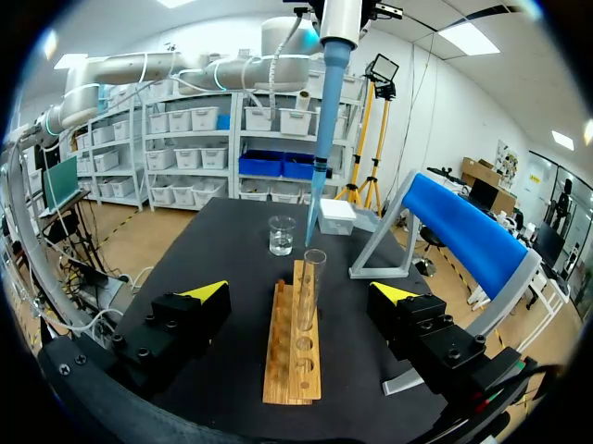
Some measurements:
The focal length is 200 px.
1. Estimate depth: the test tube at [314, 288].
0.6 ft
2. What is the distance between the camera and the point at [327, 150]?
0.4 ft
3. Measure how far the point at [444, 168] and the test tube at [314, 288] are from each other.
8.1 ft
